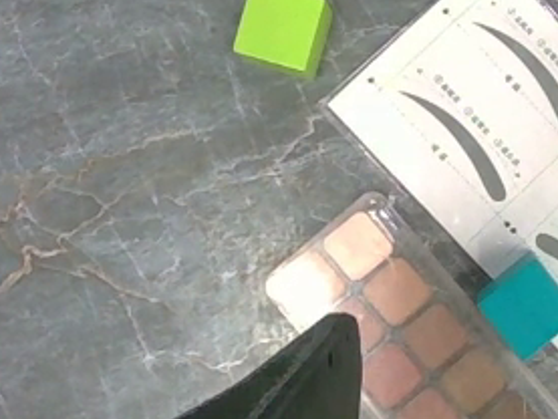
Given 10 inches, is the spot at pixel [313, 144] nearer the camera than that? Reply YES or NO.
NO.
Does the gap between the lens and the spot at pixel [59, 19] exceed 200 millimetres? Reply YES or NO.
YES.
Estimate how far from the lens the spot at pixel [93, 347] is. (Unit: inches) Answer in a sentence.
Measured from the camera, the spot at pixel [93, 347] is 12.8 inches away.
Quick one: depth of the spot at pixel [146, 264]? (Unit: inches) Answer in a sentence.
In this image, the depth of the spot at pixel [146, 264] is roughly 12.7 inches.
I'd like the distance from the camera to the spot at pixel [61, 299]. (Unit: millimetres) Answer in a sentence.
Along the camera's viewing axis, the spot at pixel [61, 299] is 326 millimetres out.
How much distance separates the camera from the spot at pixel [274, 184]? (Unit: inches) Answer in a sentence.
Measured from the camera, the spot at pixel [274, 184] is 12.4 inches away.
